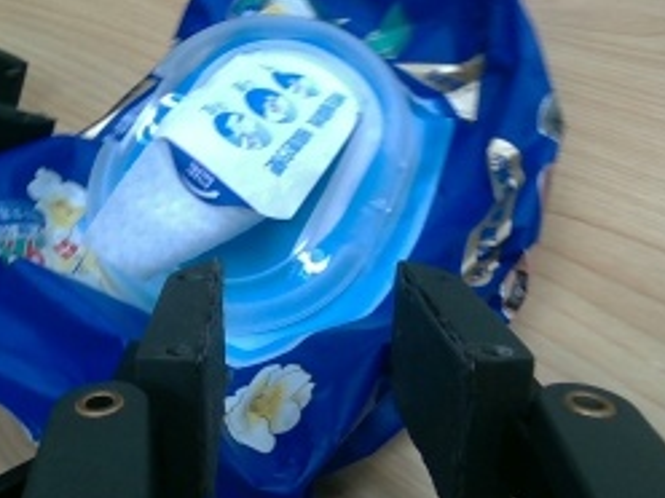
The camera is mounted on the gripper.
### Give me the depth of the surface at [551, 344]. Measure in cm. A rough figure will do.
Around 15 centimeters.

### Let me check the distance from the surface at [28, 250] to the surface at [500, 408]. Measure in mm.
Approximately 115 millimeters.

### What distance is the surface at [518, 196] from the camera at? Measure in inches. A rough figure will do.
6 inches from the camera.

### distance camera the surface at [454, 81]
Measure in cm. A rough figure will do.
17 centimeters from the camera.

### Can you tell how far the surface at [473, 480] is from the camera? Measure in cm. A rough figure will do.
Its depth is about 7 centimeters.

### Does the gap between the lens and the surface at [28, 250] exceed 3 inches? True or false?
True

